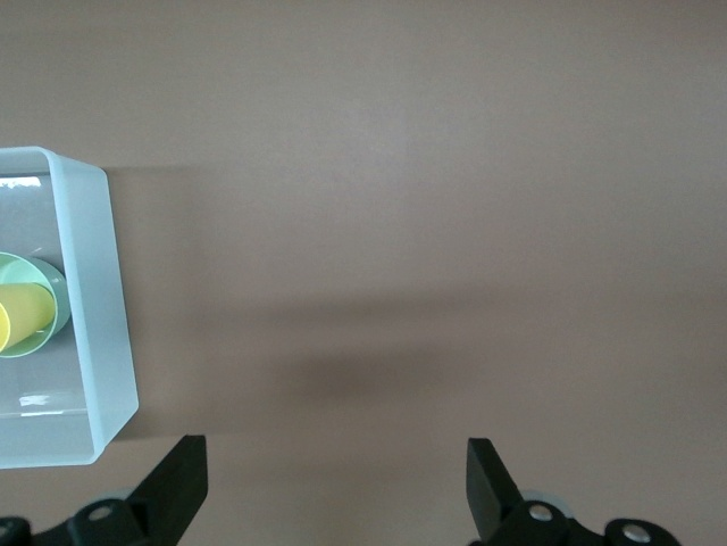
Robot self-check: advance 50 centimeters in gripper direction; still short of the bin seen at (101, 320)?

No

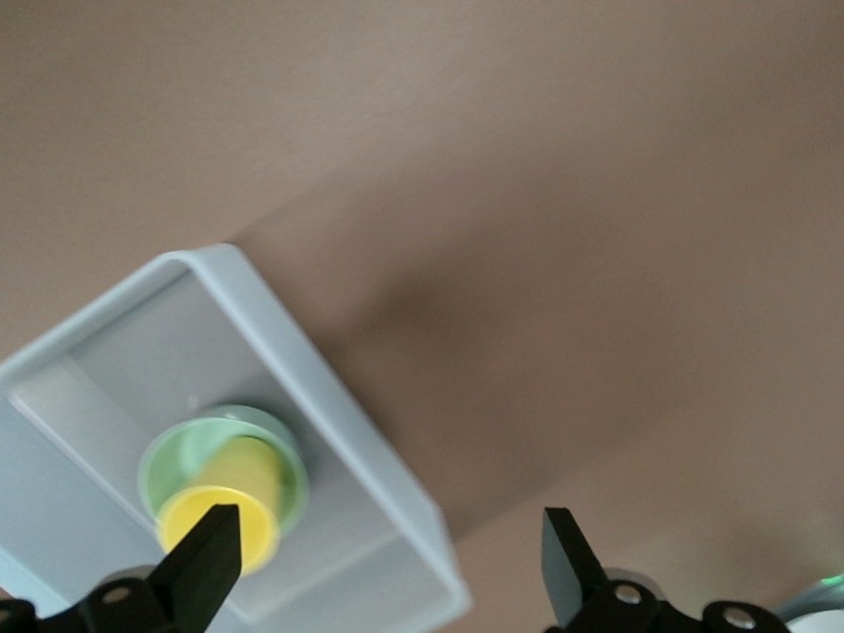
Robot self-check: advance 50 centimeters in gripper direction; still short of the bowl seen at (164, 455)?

No

